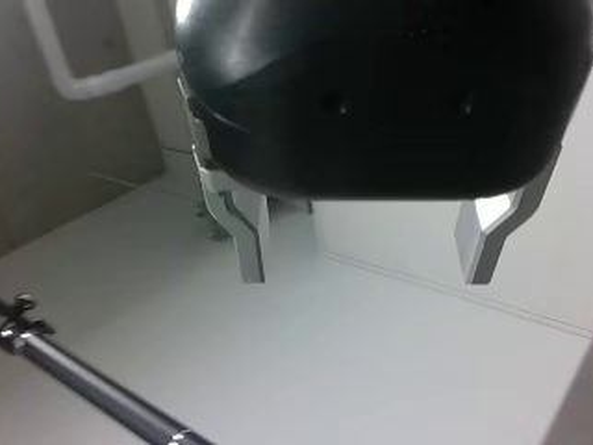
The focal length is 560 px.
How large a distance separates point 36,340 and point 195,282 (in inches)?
50.65

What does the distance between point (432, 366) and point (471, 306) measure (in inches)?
10.66

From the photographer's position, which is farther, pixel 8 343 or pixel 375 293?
pixel 375 293

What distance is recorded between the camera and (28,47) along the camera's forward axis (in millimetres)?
2125

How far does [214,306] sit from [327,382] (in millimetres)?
497

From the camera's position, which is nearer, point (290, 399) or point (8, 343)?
point (8, 343)

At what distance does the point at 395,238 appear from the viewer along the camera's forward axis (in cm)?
168.3

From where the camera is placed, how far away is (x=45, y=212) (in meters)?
2.307

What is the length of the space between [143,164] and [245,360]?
1398 mm

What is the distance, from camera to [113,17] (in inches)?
92.08

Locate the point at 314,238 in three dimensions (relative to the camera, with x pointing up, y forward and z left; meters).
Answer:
(-0.057, 2.029, -0.064)

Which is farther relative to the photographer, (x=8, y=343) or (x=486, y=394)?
(x=486, y=394)

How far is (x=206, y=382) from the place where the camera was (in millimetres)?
1493

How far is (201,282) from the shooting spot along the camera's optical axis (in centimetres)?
189.1

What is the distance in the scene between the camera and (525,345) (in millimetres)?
1436

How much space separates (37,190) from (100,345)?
877 mm

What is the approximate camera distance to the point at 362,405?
1343mm

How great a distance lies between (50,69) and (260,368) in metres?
1.427

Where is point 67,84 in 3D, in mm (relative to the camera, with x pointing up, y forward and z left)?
(527, 2217, 873)

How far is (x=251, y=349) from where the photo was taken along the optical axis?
5.153 feet

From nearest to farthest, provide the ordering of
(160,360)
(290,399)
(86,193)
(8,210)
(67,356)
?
(67,356), (290,399), (160,360), (8,210), (86,193)

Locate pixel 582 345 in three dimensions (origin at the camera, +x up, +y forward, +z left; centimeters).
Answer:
(-31.6, 141.3, -73.4)

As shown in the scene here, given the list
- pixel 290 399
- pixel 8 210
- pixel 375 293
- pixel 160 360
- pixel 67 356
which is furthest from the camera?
pixel 8 210
